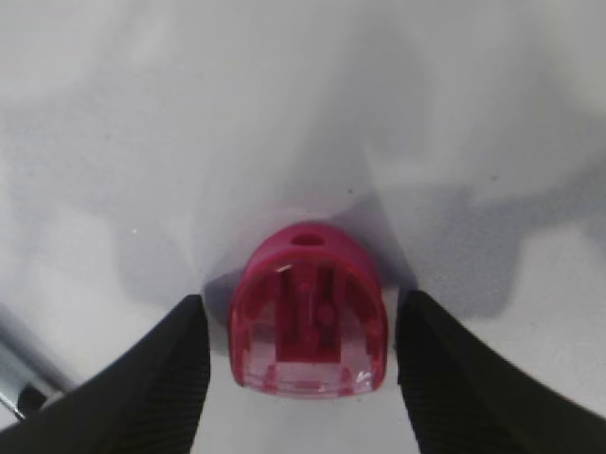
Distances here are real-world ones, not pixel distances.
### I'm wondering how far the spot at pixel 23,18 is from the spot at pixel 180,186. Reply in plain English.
The straight-line distance between the spot at pixel 180,186 and the spot at pixel 23,18 is 5.0 centimeters.

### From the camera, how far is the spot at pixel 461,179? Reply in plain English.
Relative to the camera, the spot at pixel 461,179 sits at a depth of 10.9 centimeters.

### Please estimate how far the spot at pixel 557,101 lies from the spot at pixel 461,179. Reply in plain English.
Going straight from the spot at pixel 557,101 to the spot at pixel 461,179 covers 2.6 centimeters.

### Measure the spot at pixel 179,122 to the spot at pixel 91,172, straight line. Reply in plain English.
Going straight from the spot at pixel 179,122 to the spot at pixel 91,172 covers 2.6 centimeters.

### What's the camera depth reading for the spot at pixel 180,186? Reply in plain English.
Relative to the camera, the spot at pixel 180,186 sits at a depth of 11.3 centimeters.

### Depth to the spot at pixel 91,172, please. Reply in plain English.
The camera sees the spot at pixel 91,172 at a depth of 11.4 centimeters.

